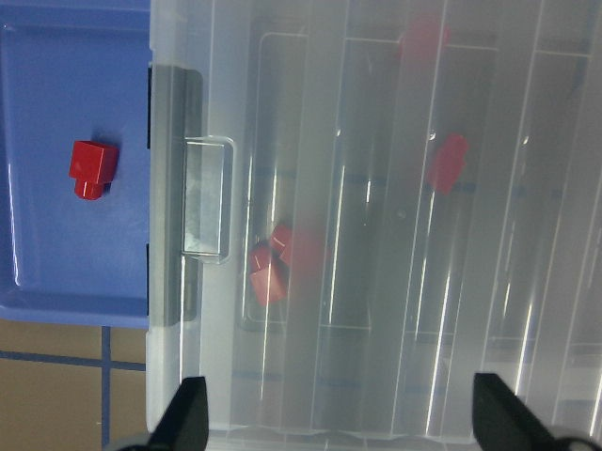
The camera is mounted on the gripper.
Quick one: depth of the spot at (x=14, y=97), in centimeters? 44.6 centimeters
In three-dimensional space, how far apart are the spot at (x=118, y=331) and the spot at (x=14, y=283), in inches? 4.9 inches
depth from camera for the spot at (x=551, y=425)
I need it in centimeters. 29.4 centimeters
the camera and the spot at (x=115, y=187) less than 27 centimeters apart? no
